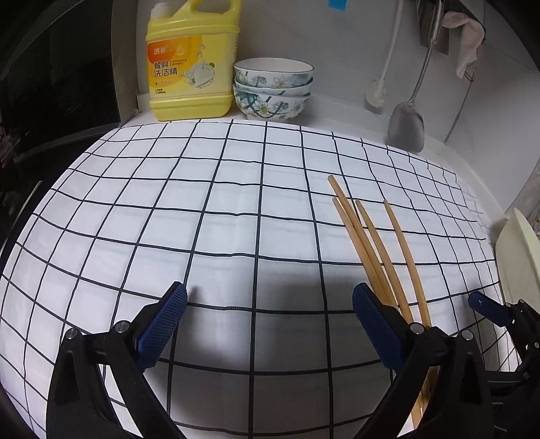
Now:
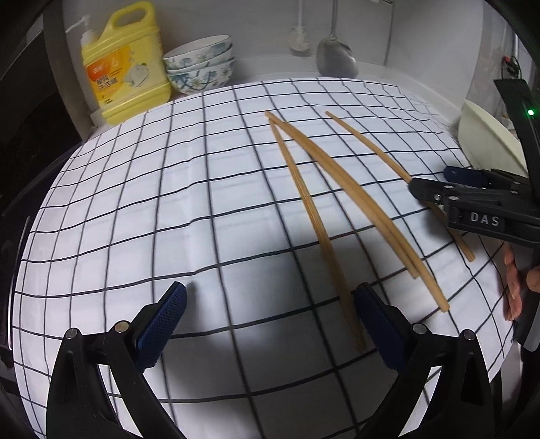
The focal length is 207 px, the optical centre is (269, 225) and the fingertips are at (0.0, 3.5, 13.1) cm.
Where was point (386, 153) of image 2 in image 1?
[436, 264]
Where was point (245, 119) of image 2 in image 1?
[307, 177]
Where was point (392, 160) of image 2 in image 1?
[440, 276]
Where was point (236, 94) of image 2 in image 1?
[303, 138]
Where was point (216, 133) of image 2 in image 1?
[272, 186]
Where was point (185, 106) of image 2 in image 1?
[244, 133]
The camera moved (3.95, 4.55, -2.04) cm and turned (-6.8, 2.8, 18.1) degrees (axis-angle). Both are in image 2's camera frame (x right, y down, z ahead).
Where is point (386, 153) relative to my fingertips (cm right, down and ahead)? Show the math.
Same point in image 1: (436, 264)
Lens distortion: too large to triangulate
Depth: about 19.0 cm
Right of the camera: about 12.7 cm
Down from the camera: about -7.9 cm
Offset = (right, down, depth) - fingertips = (12.7, -7.9, 19.0) - (0.0, 3.5, 13.1) = (12.7, -11.4, 5.9) cm
Would closing now pinch that exact spot? no
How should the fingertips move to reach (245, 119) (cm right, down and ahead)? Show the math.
Same point in image 1: (307, 177)
Lens distortion: too large to triangulate
Depth: about 22.9 cm
Right of the camera: about -3.0 cm
Down from the camera: about -13.1 cm
Offset = (right, down, depth) - fingertips = (-3.0, -13.1, 22.9) - (0.0, 3.5, 13.1) = (-3.0, -16.6, 9.8) cm
Would closing now pinch that exact spot? no
